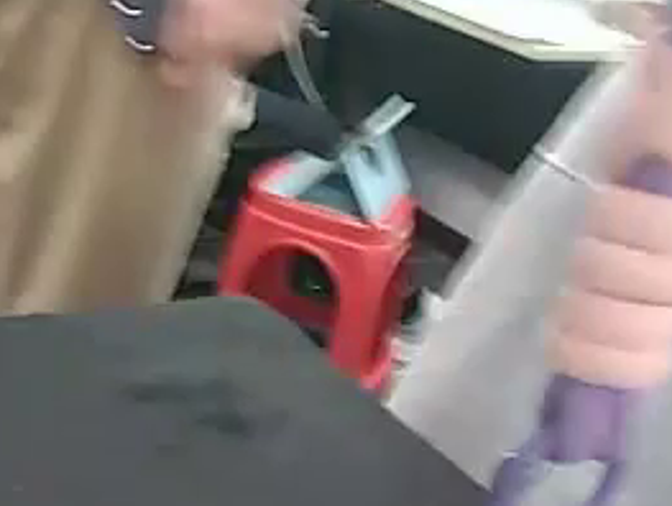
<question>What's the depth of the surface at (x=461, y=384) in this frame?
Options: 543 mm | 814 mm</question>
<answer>814 mm</answer>
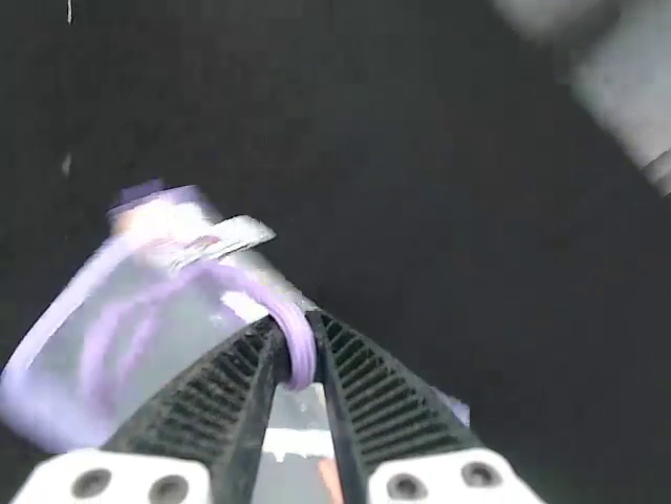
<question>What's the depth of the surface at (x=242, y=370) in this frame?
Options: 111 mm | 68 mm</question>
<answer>111 mm</answer>
